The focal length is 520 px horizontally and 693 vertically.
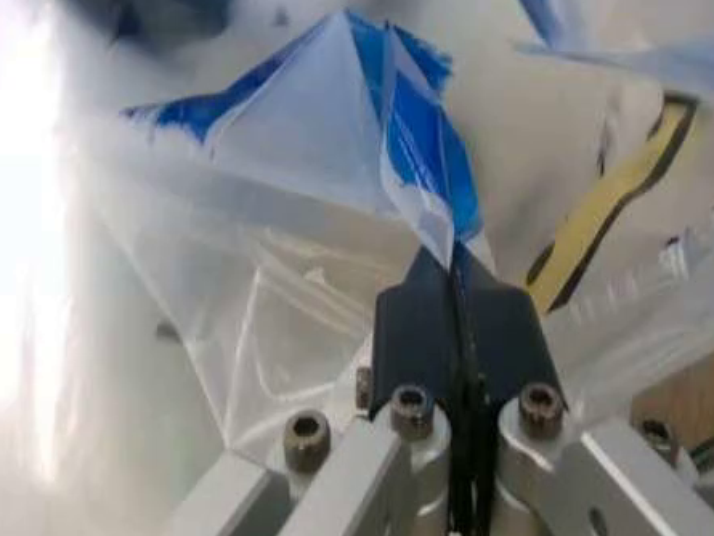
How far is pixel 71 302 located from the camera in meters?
0.208

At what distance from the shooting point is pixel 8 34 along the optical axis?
188 mm

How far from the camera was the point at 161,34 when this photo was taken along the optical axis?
0.642ft

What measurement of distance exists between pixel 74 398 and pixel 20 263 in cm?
4.5

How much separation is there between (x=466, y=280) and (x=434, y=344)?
0.021 metres

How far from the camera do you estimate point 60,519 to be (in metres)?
0.254

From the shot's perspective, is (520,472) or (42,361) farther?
(42,361)

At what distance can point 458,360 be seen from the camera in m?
0.103

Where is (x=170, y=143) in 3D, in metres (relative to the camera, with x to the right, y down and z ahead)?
(-0.071, -0.036, 0.207)

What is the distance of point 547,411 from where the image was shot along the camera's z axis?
8.5 centimetres

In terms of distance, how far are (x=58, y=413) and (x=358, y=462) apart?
187 mm

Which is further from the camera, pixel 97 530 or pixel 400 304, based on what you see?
pixel 97 530

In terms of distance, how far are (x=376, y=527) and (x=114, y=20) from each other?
0.568 ft

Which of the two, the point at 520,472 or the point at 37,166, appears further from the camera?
the point at 37,166

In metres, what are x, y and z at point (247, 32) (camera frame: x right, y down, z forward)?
(-0.042, -0.069, 0.208)

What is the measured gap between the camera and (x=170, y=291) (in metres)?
0.222

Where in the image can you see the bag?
(369,95)

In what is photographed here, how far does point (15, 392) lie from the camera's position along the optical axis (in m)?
0.225
